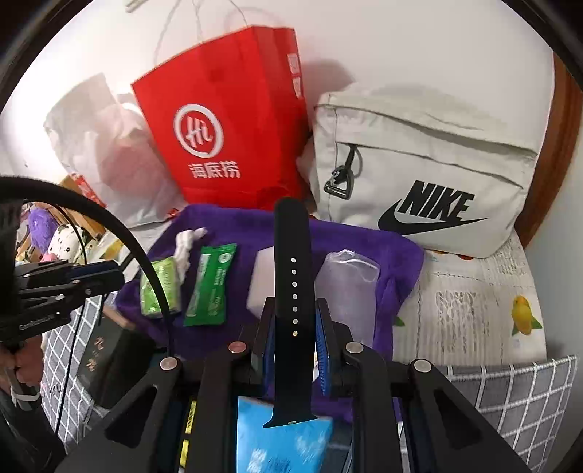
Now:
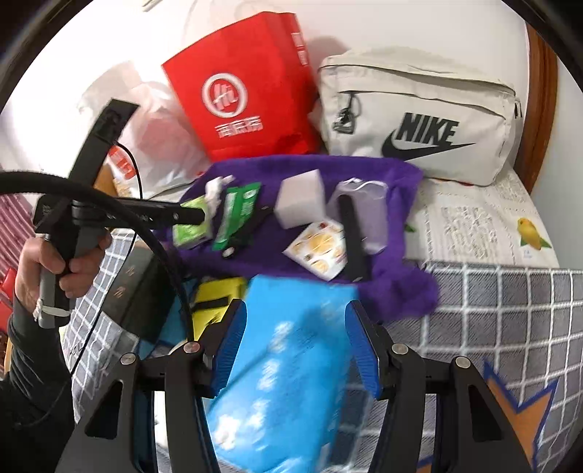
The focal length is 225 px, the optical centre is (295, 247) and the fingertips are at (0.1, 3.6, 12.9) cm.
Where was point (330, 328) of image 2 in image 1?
[305, 460]
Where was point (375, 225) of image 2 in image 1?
[363, 315]
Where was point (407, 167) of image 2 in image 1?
[407, 245]
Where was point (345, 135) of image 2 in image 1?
[338, 199]
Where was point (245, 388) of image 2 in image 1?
out of view
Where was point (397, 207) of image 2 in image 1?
[390, 307]
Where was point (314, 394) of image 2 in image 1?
out of view
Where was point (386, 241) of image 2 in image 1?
[372, 340]
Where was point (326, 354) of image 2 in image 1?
out of view
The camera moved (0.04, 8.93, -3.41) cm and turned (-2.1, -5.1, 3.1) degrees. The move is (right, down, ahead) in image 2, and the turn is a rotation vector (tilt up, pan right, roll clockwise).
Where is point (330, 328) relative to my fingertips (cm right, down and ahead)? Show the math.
Match in image 1: (305, 460)
Lens distortion: too large to triangulate
Depth ≈ 14.2 cm
Right of the camera ≈ 2.3 cm
Down from the camera ≈ 5.4 cm
From the fingertips = (right, down, depth) − fingertips = (2.3, 5.4, 14.2) − (0.1, 3.6, 12.9) = (2.2, 1.8, 1.3) cm
Between the fingers? no
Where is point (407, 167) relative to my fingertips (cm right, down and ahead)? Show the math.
Match in image 1: (407, 245)
Lens distortion: too large to triangulate
Depth ≈ 25.6 cm
Right of the camera ≈ 14.7 cm
Down from the camera ≈ -10.5 cm
From the fingertips = (right, down, depth) − fingertips = (14.7, -10.5, 25.6) − (0.1, 3.6, 12.9) = (14.6, -14.1, 12.7) cm
Between the fingers? no
